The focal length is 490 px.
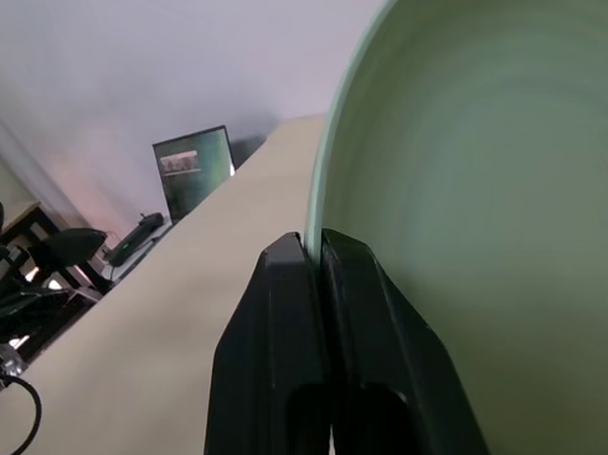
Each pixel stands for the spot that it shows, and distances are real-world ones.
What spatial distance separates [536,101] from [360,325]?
10.7 cm

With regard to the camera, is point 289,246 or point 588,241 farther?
point 588,241

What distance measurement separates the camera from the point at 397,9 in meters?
0.106

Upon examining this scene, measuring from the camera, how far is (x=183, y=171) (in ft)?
3.562

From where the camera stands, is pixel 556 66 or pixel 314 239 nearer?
pixel 314 239

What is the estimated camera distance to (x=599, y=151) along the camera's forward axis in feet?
0.497

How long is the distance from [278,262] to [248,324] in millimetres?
13

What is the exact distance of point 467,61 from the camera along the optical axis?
0.433ft

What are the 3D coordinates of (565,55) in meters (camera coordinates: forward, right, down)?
(0.144, 0.074, -0.049)

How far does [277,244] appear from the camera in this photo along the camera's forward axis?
0.087m

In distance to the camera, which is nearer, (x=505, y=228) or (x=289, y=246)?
(x=289, y=246)

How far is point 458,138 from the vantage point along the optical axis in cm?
13.3

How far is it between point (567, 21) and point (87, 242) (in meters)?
0.329

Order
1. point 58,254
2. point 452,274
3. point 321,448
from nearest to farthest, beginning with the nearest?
point 321,448 → point 452,274 → point 58,254

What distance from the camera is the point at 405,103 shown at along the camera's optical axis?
12.3 centimetres

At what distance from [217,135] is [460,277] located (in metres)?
0.895

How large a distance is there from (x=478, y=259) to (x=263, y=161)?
2.292ft

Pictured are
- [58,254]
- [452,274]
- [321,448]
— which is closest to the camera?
[321,448]

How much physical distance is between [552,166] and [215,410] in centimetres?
12.4

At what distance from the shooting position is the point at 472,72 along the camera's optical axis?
134mm

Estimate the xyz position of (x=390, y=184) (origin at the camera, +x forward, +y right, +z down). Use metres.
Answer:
(0.122, 0.021, -0.011)

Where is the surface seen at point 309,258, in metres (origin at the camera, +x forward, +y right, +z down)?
(0.087, 0.001, 0.005)

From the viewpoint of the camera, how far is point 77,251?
1.188 feet
